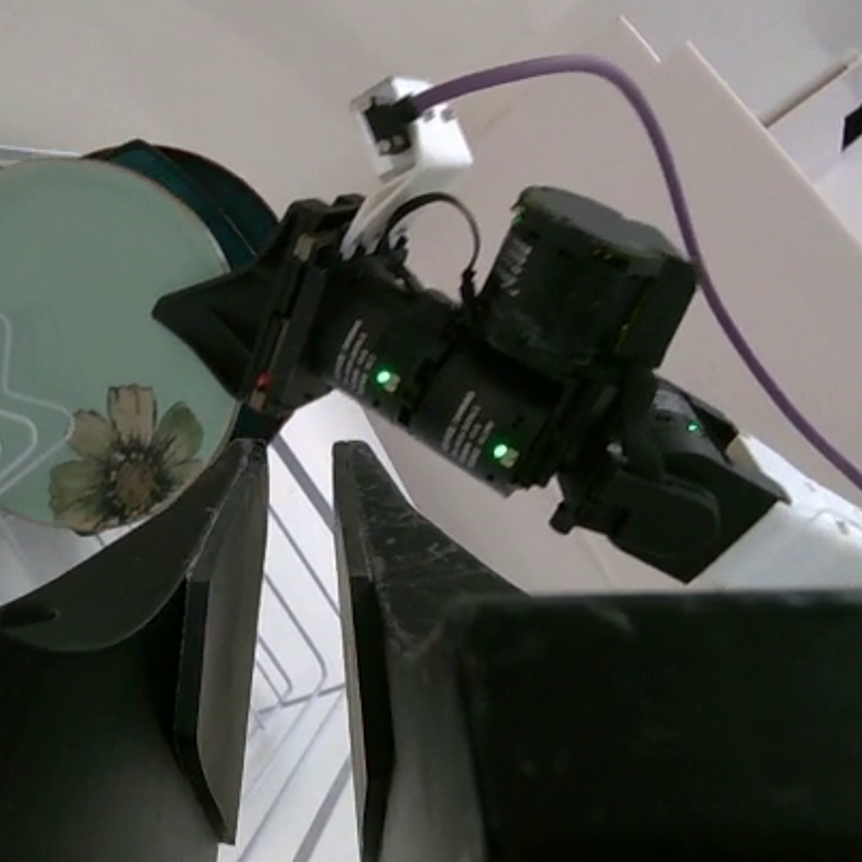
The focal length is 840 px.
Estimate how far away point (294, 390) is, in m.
0.37
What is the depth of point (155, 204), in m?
0.45
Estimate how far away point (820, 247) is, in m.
0.85
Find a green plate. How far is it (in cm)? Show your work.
Location: (54, 253)
Edges: (56, 162), (79, 531)
Size in pixels = √((79 - 56)² + (531 - 162)²) = 370 px
Actual size ≈ 20.7 cm
Distance = focal length × actual size / size in pixels = 840 × 20.7 / 370 = 47.0 cm
